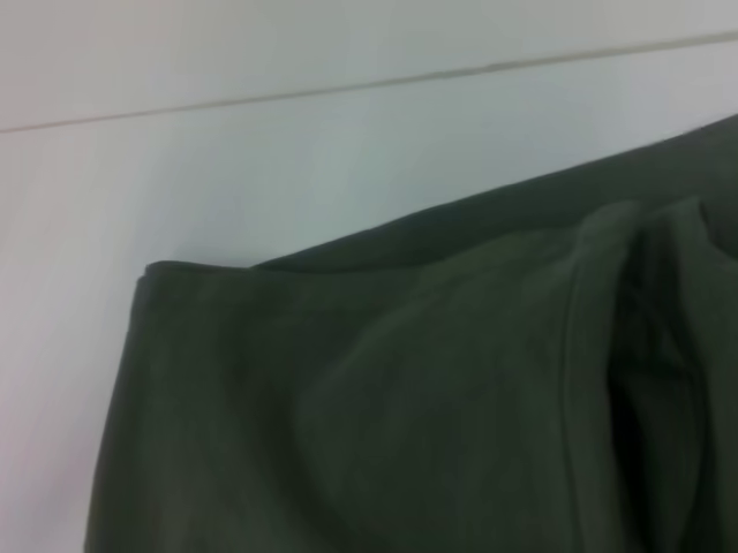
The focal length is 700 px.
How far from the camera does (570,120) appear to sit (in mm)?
292

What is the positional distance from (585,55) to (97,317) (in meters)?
0.28

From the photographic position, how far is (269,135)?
0.38m

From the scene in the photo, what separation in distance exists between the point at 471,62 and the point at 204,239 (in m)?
0.16

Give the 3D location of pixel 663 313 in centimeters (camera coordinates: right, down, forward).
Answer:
(8.8, 1.1, 21.7)

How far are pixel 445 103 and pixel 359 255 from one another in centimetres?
8.5

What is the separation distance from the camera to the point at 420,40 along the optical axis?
0.36 metres

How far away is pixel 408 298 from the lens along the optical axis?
0.28 m

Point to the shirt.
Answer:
(381,415)

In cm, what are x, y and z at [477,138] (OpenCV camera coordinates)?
(4.5, -6.2, 31.0)

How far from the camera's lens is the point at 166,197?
1.298ft

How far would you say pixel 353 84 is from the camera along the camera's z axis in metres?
0.37

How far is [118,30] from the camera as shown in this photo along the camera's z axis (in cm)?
51.2

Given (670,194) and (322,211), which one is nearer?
(670,194)

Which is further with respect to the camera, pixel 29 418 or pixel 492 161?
pixel 29 418

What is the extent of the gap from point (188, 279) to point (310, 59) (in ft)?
0.50

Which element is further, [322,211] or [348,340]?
[322,211]

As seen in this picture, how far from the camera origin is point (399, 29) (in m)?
0.37
